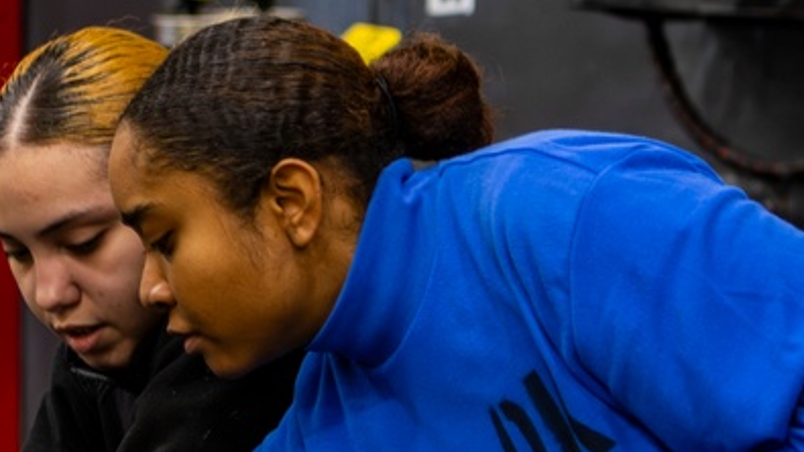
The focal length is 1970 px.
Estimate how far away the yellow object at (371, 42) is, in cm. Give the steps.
Edge pixels: (352, 24), (384, 55)
Real size: about 8.1 cm
Apparent size = sqrt((384 - 352)^2 + (55 - 24)^2) = 45 px
Depth = focal length * real size / apparent size = 1970 * 8.1 / 45 = 354.6 cm
